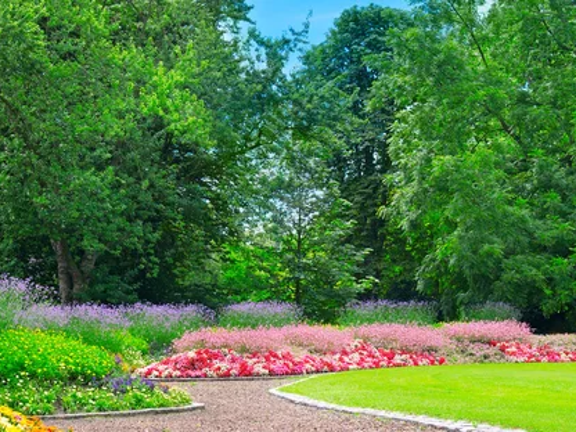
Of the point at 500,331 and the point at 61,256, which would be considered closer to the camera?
the point at 500,331

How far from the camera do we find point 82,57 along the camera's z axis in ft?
66.0

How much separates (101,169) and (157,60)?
3.86 m

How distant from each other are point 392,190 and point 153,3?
1028 cm

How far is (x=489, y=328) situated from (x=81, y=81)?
37.4 ft

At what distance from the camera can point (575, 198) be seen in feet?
70.2

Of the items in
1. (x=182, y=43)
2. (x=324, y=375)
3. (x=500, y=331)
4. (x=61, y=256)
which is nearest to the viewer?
(x=324, y=375)

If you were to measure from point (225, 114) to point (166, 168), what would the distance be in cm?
239

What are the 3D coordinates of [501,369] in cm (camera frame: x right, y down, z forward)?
(358, 256, 1374)

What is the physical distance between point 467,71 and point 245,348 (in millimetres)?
12286

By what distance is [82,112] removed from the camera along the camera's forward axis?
64.1ft

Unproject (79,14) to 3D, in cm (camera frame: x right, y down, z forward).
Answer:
(-504, -488, 2003)

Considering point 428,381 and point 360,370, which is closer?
point 428,381

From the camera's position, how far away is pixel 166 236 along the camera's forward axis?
23.8 m

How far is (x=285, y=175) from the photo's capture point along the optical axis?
24.5 m

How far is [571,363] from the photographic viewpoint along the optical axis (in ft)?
49.2

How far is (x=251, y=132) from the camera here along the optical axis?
25.1 metres

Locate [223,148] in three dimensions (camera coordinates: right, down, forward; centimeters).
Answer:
(-194, -202, 2484)

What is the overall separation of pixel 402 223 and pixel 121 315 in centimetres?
980

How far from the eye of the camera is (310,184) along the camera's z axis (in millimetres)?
24524

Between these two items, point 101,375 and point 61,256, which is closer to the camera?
point 101,375

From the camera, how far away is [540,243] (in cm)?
2123

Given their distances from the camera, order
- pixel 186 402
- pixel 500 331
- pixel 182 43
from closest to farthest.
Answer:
pixel 186 402 < pixel 500 331 < pixel 182 43
